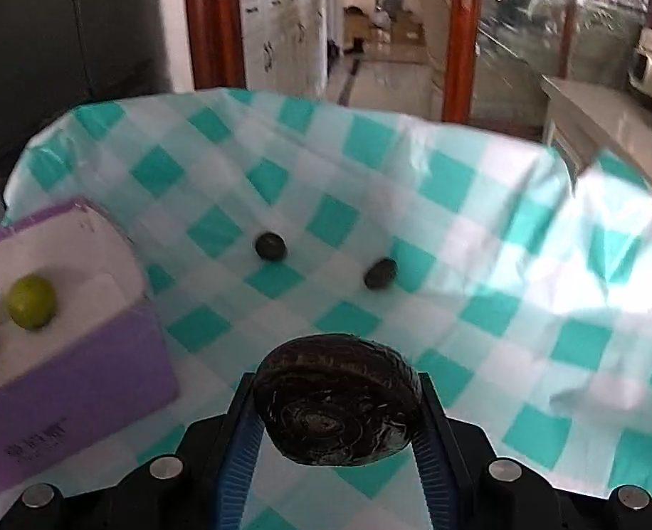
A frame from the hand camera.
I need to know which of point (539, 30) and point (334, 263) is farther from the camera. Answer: Point (539, 30) is farther.
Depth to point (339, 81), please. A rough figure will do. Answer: 3704 mm.
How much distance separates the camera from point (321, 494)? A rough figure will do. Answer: The depth is 311 mm.
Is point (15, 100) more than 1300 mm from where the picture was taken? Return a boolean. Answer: False
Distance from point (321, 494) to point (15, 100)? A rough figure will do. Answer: Best guess: 808 mm.
